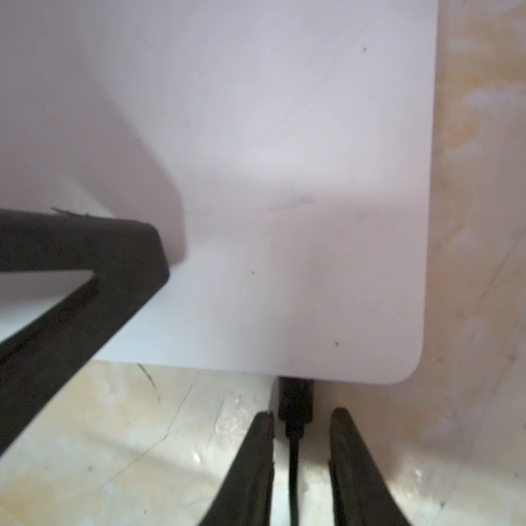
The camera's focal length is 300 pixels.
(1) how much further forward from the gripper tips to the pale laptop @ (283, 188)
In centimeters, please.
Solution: 1.9 cm
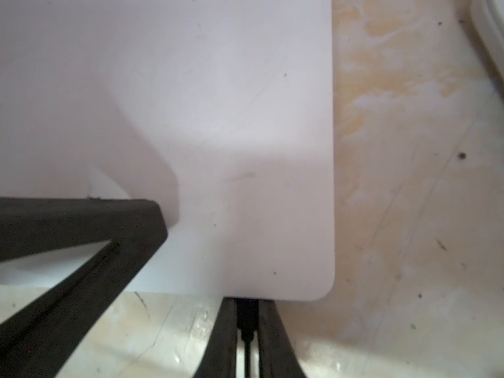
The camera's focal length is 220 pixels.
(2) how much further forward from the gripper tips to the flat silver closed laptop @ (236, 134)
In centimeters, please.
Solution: 2.2 cm
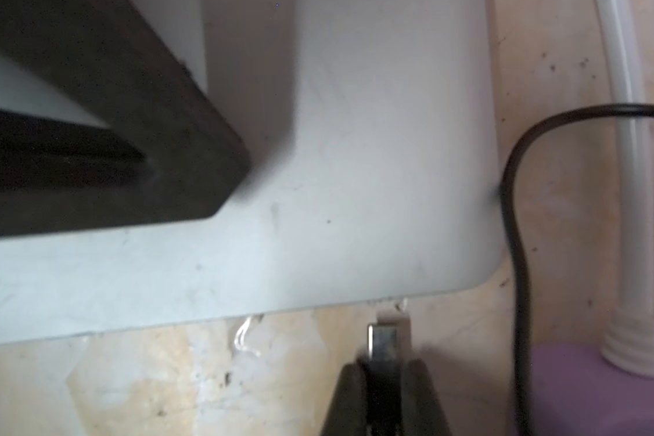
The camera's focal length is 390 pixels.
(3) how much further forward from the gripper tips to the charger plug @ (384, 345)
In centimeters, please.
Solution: 0.7 cm
